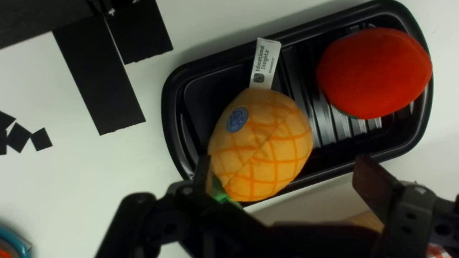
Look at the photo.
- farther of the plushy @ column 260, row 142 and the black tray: The black tray.
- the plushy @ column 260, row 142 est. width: 9.1 cm.
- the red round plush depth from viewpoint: 19.9 cm.
